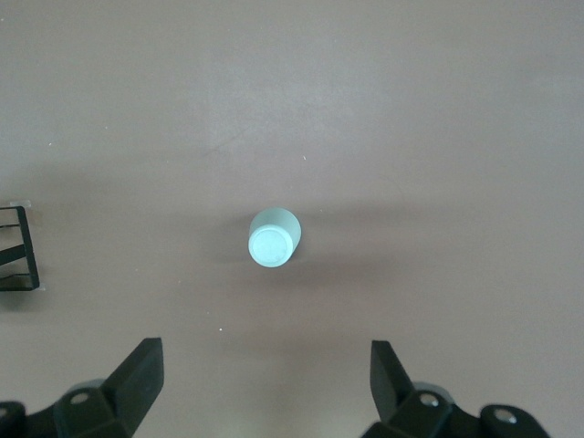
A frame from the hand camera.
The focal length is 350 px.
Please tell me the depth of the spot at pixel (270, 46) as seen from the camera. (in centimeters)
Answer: 47.8 cm.
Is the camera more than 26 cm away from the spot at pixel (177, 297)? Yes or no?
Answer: Yes.
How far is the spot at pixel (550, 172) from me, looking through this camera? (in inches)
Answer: 19.8 in.
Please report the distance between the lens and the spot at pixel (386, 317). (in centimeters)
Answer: 55.0 cm.
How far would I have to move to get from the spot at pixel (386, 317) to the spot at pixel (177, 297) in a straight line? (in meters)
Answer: 0.328 m.
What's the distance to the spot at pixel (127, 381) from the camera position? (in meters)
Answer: 0.117 m.
